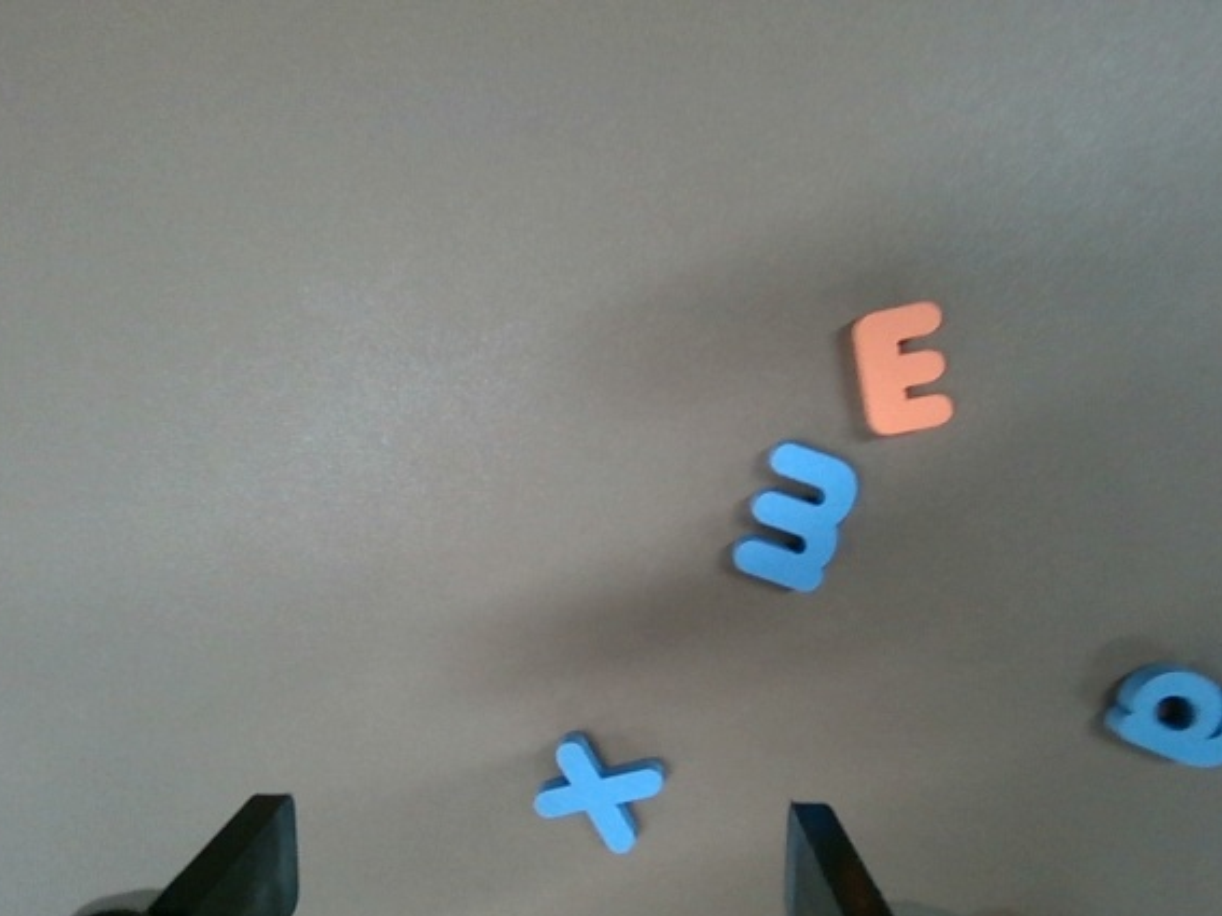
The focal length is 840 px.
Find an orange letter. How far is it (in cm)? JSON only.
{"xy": [886, 371], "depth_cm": 21.4}
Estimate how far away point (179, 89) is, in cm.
22.1
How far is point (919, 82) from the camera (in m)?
0.208
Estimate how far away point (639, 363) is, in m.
0.226
